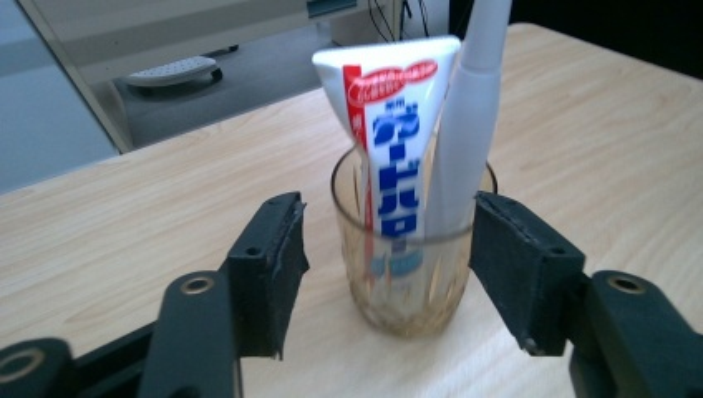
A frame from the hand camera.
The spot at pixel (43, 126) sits 1.060 m from the camera.
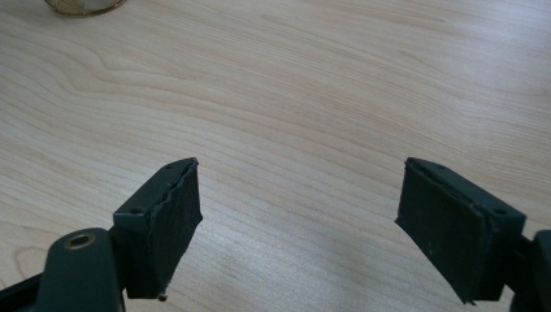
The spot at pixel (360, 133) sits 0.169 m from the camera.
